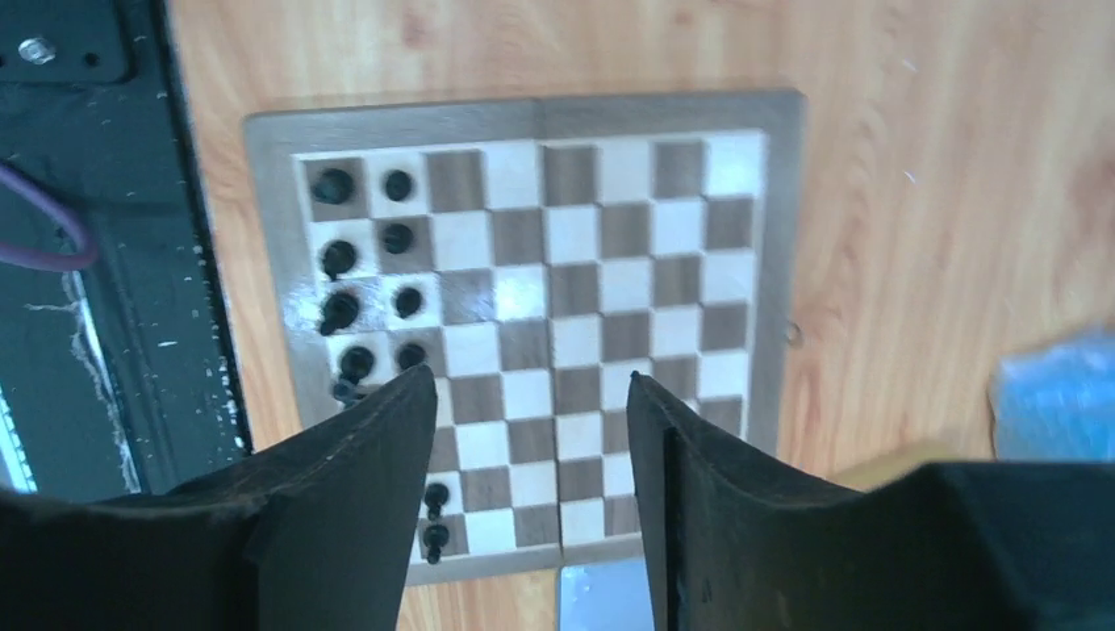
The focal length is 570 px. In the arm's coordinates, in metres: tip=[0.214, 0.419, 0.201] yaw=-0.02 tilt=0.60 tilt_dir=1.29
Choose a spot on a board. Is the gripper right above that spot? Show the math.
Board: pixel (523, 253)
Spot straight below the gripper: (493, 258)
Gap right in the image: about 0.016 m
Gap up in the image: about 0.002 m
Image right, in the arm's axes = (cos(yaw), sin(yaw)) = (cos(-0.02), sin(-0.02)) = (1.000, -0.020)
Image up, in the arm's axes = (-sin(yaw), cos(yaw)) = (0.020, 1.000)
Move = gap right * image right + gap up * image up = 0.016 * (1.000, -0.020) + 0.002 * (0.020, 1.000) = (0.016, 0.002) m
Target = tip + move = (0.214, 0.419) + (0.016, 0.002) = (0.230, 0.421) m
Length of the move = sqrt(0.016^2 + 0.002^2) = 0.016 m
Lined up (within 0.02 m)? 0.016 < 0.02, so yes
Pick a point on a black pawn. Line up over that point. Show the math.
Black pawn: pixel (330, 191)
Spot straight below the gripper: (493, 258)
Gap right in the image: about -0.080 m
Gap up in the image: about 0.038 m
Image right, in the arm's axes = (cos(yaw), sin(yaw)) = (cos(-0.02), sin(-0.02)) = (1.000, -0.020)
Image up, in the arm's axes = (-sin(yaw), cos(yaw)) = (0.020, 1.000)
Move = gap right * image right + gap up * image up = -0.080 * (1.000, -0.020) + 0.038 * (0.020, 1.000) = (-0.079, 0.040) m
Target = tip + move = (0.214, 0.419) + (-0.079, 0.040) = (0.135, 0.459) m
Length of the move = sqrt((-0.079)^2 + 0.040^2) = 0.089 m
Lined up to begin with (within 0.02 m)? 0.089 >= 0.02, so no
